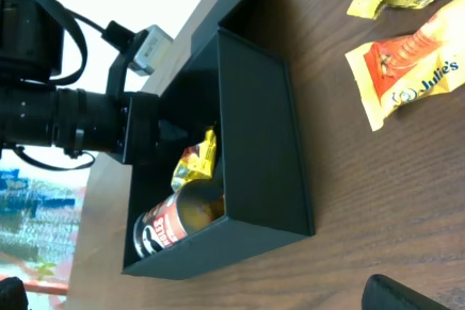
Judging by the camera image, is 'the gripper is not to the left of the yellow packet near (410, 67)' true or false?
false
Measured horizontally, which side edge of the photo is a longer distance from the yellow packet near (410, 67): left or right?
left
